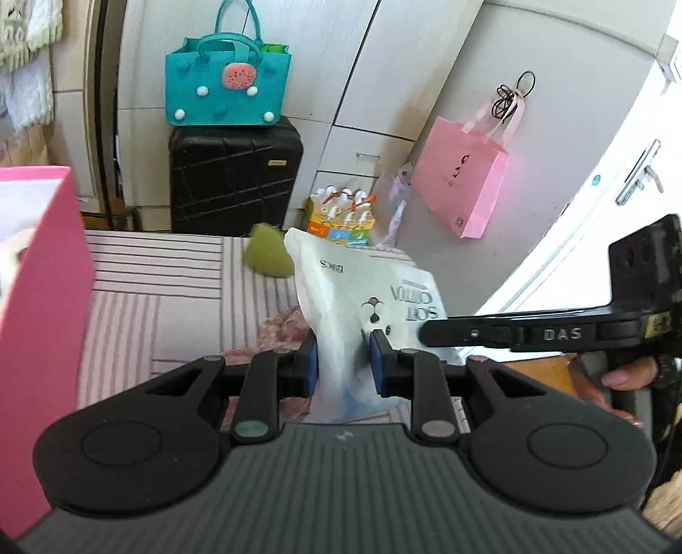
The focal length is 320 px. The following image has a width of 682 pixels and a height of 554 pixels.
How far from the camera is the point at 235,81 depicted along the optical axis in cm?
60.4

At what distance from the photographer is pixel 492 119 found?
73.8 cm

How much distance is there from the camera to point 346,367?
0.447 feet

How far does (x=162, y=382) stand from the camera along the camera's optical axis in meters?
0.074

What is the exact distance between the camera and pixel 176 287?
24.6 cm

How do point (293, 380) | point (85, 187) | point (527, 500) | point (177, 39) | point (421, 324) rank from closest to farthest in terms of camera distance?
point (527, 500) → point (293, 380) → point (421, 324) → point (177, 39) → point (85, 187)

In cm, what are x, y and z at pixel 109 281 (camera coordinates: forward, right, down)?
(22.3, -20.4, 1.5)

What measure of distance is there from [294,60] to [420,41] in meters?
0.405

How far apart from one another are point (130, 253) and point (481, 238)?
820 millimetres

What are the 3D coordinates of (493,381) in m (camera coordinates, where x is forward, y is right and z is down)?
(0.079, 0.043, 0.033)

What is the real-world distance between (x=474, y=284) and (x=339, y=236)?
0.541 meters

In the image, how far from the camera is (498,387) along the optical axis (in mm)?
74

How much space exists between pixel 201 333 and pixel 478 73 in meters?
1.046

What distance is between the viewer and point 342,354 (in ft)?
0.446

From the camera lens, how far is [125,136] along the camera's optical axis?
2.453 ft

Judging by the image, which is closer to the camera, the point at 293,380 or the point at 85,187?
the point at 293,380

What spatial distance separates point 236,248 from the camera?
0.300 meters

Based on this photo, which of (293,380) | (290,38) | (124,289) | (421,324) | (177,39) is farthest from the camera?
(290,38)

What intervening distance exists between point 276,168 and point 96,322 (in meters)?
0.669

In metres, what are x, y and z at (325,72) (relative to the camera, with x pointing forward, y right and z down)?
(0.829, -0.054, -0.571)

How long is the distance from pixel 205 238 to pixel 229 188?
21.23 inches

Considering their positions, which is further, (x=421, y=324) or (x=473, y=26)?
(x=473, y=26)

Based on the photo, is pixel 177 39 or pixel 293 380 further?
pixel 177 39
